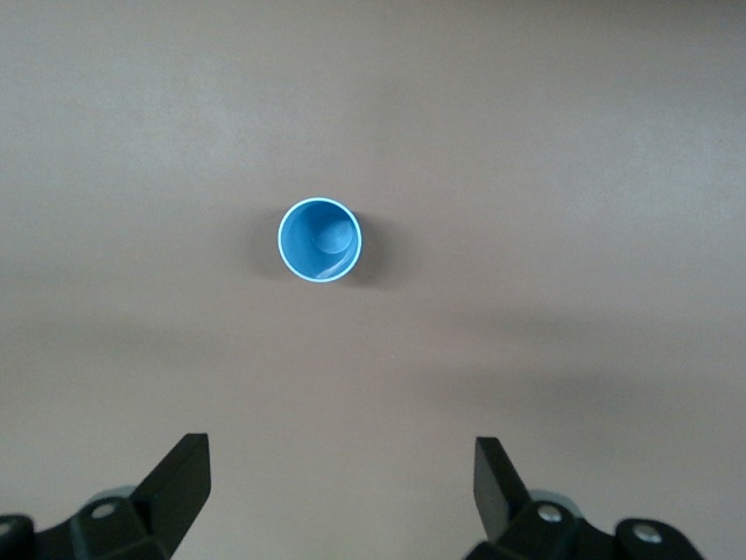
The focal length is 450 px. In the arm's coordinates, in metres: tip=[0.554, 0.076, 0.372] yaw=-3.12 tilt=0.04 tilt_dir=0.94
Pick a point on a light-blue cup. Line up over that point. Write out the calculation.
Light-blue cup: pixel (319, 236)
Going straight down, the gripper lands at: (372, 285)
Gap right in the picture ~ -0.059 m
Gap up in the picture ~ 0.058 m
Picture right, in the arm's axes = (cos(yaw), sin(yaw)) = (cos(-3.12), sin(-3.12)) = (-1.000, -0.022)
Picture up, in the arm's axes = (-sin(yaw), cos(yaw)) = (0.022, -1.000)
Move = gap right * picture right + gap up * picture up = -0.059 * (-1.000, -0.022) + 0.058 * (0.022, -1.000) = (0.060, -0.057) m
New position = tip + move = (0.554, 0.076) + (0.060, -0.057) = (0.614, 0.019) m
Distance to move = sqrt(0.060**2 + (-0.057)**2) = 0.083 m
Lined up before the move (within 0.02 m)? 0.083 >= 0.02, so no
